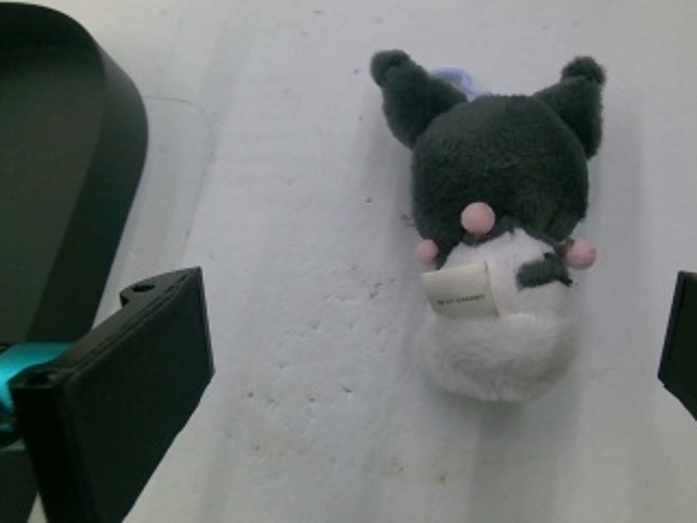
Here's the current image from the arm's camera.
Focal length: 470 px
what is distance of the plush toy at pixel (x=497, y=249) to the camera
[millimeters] Approx. 135 millimeters.
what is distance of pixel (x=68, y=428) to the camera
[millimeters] Approx. 53 millimeters.
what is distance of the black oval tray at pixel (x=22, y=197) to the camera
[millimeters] Approx. 244 millimeters.
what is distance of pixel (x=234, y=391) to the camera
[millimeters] Approx. 193 millimeters.
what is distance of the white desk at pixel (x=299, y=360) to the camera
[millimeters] Approx. 191 millimeters.
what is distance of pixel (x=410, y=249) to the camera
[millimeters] Approx. 196 millimeters.
